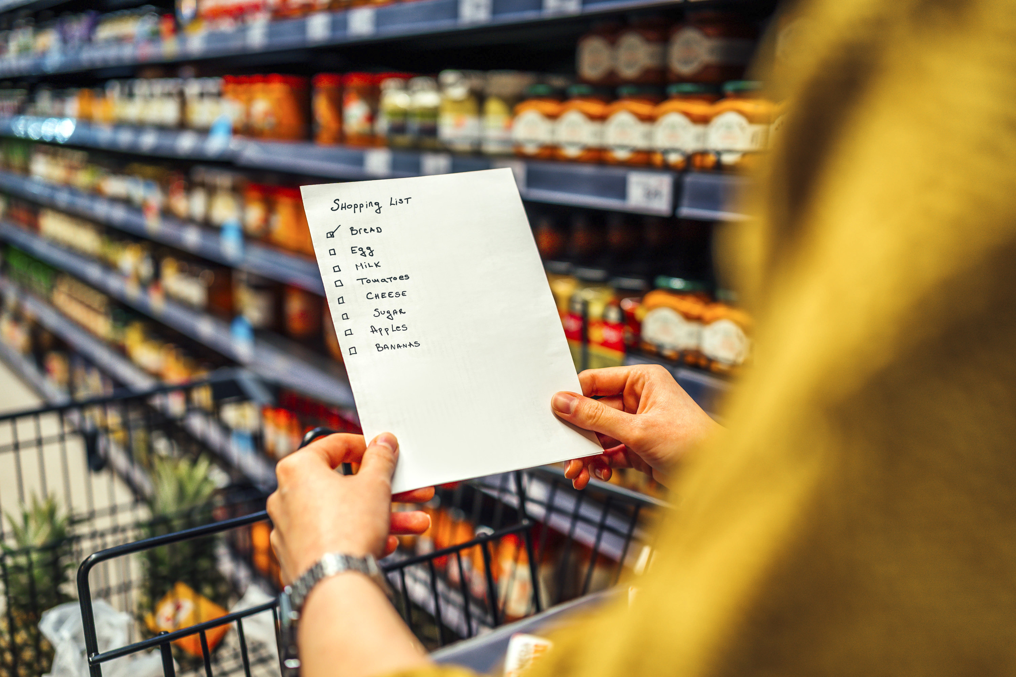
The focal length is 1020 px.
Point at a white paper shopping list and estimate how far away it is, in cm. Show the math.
Pixel: (444, 324)
Edge pixels: (380, 181), (511, 467)
Apparent size = √((511 - 380)² + (467 - 181)²) = 315 px
Actual size ≈ 23.7 cm
Distance from the camera = focal length · actual size / apparent size = 1020 · 23.7 / 315 = 76.7 cm
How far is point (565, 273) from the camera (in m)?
1.527
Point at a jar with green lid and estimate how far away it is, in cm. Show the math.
Pixel: (675, 319)
Edge pixels: (673, 360), (676, 277)
Apparent size = √((676 - 673)² + (360 - 277)²) = 83 px
Actual size ≈ 10.9 cm
Distance from the camera = focal length · actual size / apparent size = 1020 · 10.9 / 83 = 134.0 cm
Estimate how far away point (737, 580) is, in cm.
50.8
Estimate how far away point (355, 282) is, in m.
0.753
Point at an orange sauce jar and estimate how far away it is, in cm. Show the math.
Pixel: (738, 127)
Edge pixels: (722, 169), (754, 81)
Apparent size = √((754 - 722)² + (169 - 81)²) = 94 px
Actual size ≈ 11.3 cm
Distance from the camera = focal length · actual size / apparent size = 1020 · 11.3 / 94 = 122.6 cm
